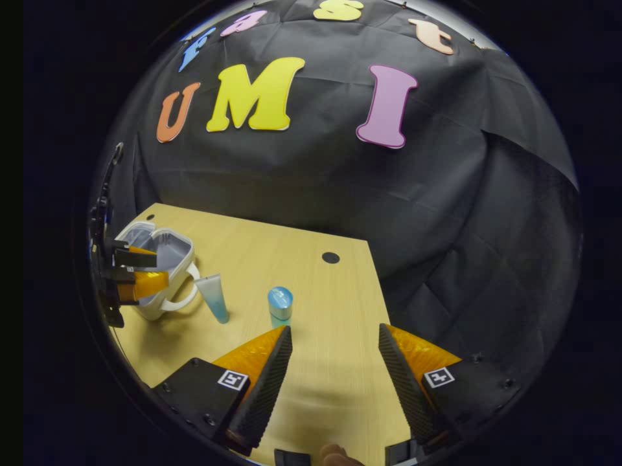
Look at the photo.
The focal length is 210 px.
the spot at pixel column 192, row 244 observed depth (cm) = 47
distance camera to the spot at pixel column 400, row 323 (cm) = 99
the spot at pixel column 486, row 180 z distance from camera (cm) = 56
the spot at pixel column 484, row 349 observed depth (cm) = 47
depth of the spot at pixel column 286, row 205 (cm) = 72
